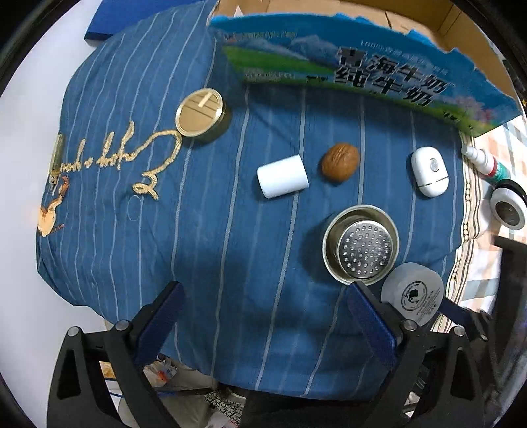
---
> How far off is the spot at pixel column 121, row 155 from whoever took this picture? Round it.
10 in.
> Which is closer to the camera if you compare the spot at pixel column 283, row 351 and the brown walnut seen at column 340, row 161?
The brown walnut seen at column 340, row 161.
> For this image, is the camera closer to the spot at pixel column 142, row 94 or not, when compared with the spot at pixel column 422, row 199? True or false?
False.
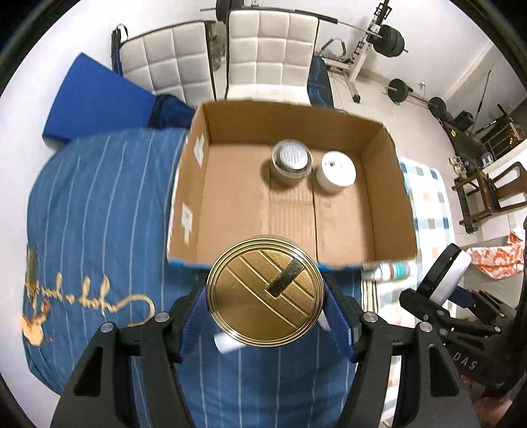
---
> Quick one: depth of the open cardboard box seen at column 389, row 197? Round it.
12 in.
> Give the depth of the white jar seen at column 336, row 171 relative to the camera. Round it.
13 in.
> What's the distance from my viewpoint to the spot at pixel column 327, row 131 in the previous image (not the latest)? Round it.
8 in.
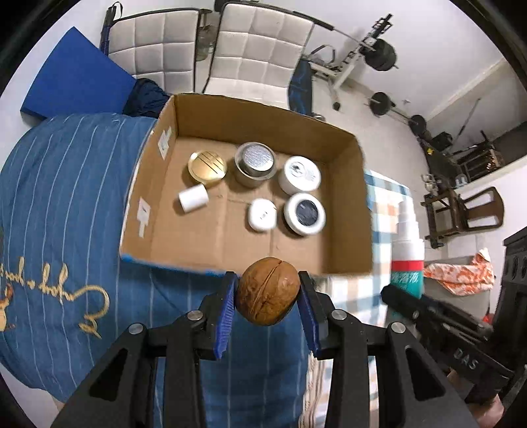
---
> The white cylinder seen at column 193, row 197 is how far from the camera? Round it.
11 in.
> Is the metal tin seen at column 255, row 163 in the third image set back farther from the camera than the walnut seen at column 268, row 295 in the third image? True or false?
True.
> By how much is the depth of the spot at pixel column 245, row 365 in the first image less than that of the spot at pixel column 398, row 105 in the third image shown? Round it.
61 in.
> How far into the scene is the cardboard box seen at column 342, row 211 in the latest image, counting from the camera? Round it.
12 in.
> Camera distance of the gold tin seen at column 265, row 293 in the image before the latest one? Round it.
4 in.
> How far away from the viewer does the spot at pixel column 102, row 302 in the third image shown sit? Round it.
9 in.
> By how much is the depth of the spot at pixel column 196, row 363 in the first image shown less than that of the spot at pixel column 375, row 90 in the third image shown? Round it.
57 in.
